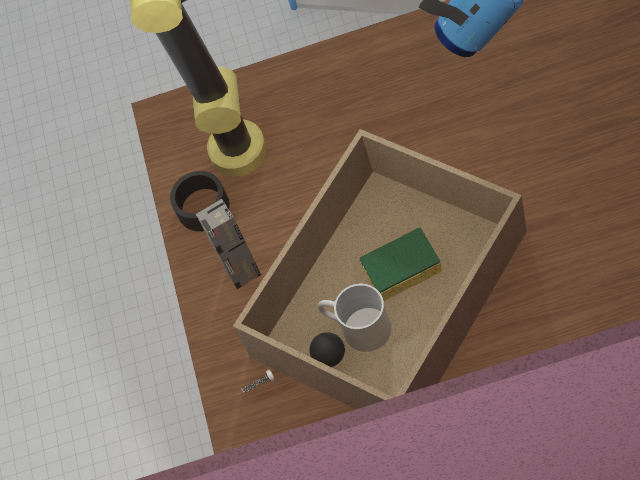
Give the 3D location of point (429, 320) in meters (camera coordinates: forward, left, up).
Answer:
(2.472, -0.177, -0.130)

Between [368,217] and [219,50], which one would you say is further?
[219,50]

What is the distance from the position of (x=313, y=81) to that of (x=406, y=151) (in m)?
0.323

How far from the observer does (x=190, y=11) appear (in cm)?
384.8

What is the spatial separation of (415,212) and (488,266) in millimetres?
212

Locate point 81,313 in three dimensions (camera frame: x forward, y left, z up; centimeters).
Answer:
(349.0, 54.4, -16.8)

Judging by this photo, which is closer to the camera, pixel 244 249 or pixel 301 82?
pixel 244 249

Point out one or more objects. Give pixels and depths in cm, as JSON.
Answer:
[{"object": "ball", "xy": [327, 349], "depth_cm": 242.1}, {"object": "jar", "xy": [475, 24], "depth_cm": 238.0}]

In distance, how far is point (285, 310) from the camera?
252.9 cm

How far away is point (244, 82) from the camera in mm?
2769

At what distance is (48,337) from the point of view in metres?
3.476

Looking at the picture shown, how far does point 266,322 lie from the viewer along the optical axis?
8.149ft

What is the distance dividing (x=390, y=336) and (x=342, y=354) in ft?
0.294

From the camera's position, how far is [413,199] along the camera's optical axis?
2584 mm

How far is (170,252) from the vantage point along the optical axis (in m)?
2.628

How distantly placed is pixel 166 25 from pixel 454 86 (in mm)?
605

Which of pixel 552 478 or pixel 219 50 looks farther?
pixel 219 50

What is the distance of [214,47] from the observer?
378.0cm
